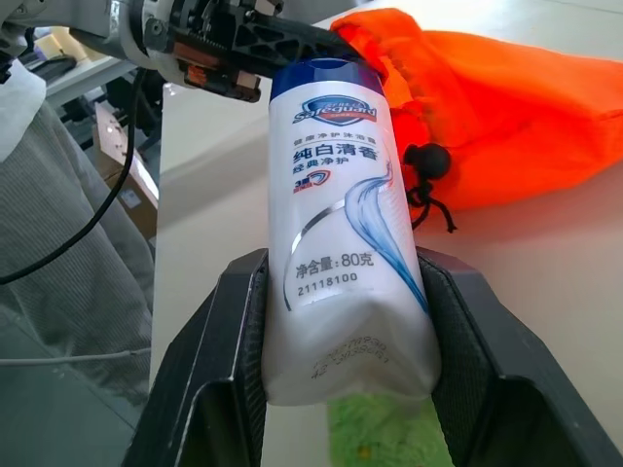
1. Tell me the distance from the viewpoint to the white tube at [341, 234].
It's about 0.076 metres away.
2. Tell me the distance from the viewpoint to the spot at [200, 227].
It's about 0.257 metres away.
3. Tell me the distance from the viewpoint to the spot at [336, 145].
It's about 0.092 metres away.
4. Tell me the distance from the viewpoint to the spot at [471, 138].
It's about 0.161 metres away.
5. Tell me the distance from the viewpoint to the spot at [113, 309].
It's about 0.628 metres away.
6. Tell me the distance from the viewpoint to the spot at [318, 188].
It's about 0.085 metres away.
